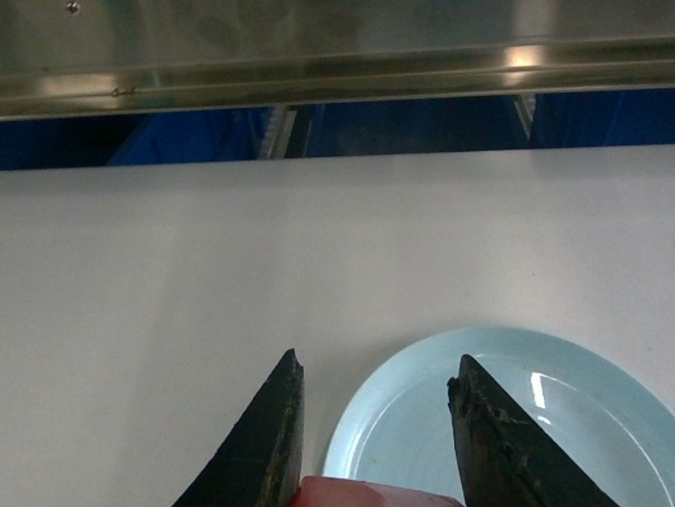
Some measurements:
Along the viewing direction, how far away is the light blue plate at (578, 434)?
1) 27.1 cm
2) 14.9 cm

1

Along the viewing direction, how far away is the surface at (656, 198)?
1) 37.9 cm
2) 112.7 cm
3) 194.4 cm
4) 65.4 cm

1

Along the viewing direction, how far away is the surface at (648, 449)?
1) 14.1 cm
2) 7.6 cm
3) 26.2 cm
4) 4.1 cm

3

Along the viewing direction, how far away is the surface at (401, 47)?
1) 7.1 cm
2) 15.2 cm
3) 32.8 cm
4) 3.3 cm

3

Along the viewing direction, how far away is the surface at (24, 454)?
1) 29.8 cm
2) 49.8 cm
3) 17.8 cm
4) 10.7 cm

1

